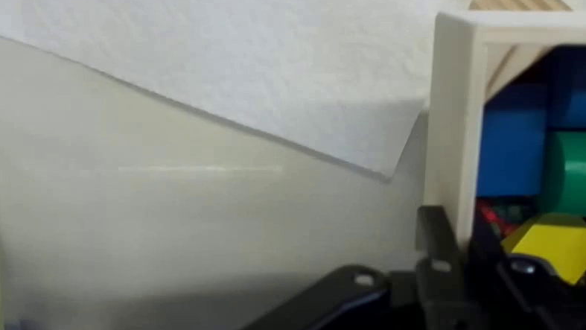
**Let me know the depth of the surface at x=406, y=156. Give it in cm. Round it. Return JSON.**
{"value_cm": 28}

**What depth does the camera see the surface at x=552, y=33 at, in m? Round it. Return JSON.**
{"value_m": 0.13}

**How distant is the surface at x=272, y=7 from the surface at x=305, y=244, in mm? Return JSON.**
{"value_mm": 127}

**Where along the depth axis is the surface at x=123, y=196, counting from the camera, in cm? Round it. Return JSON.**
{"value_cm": 29}

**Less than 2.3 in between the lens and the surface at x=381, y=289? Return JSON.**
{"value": false}

